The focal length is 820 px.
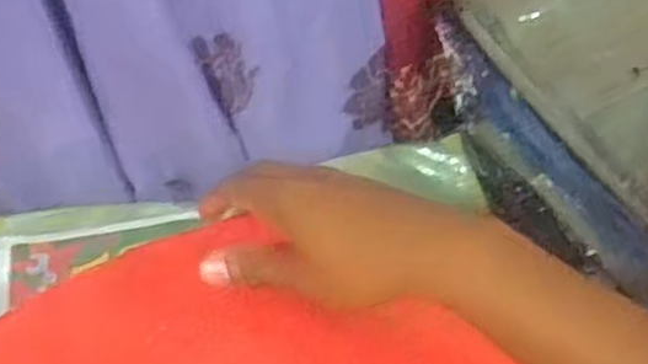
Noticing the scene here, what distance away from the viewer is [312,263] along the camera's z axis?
1.314 ft

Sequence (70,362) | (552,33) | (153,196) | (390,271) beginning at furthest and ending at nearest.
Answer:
(153,196), (552,33), (70,362), (390,271)

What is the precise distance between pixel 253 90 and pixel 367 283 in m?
0.271

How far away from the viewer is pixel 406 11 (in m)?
0.641

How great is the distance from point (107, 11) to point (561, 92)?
29.5cm

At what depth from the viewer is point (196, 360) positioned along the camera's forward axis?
0.446 metres

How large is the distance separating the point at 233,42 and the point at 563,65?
23.3 cm

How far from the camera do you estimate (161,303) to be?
480 mm

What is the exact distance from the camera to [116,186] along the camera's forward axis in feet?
2.094

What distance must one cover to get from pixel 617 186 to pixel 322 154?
0.861ft

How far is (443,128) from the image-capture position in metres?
0.705

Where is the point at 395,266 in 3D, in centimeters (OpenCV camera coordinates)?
(3.4, 3.9, 37.9)

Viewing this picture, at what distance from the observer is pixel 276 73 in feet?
2.025

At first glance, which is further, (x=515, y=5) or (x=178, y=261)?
(x=515, y=5)

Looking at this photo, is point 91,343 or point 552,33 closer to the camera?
point 91,343

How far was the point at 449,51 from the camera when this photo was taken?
67.3cm

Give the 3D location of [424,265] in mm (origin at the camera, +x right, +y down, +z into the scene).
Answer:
(47, 38, 372)

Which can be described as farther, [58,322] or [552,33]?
[552,33]

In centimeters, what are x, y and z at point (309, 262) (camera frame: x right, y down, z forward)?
(-0.6, 3.9, 40.1)

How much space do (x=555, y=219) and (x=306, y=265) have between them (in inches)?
9.64

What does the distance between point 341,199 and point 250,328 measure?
10.2 centimetres

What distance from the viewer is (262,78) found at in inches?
24.26

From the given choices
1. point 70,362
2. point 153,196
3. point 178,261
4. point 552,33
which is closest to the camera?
point 70,362
